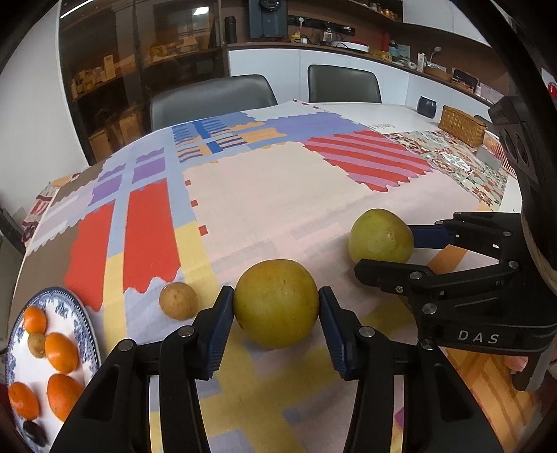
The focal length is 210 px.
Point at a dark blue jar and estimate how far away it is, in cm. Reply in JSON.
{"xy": [426, 105], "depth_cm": 60.4}
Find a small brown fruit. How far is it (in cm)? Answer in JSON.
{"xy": [178, 300], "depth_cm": 12.4}
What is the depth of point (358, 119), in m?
0.449
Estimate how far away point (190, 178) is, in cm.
26.3
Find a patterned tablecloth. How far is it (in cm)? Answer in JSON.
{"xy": [278, 188], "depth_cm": 23.8}
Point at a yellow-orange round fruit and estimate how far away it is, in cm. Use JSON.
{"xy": [276, 303], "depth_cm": 9.8}
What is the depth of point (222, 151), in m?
0.319
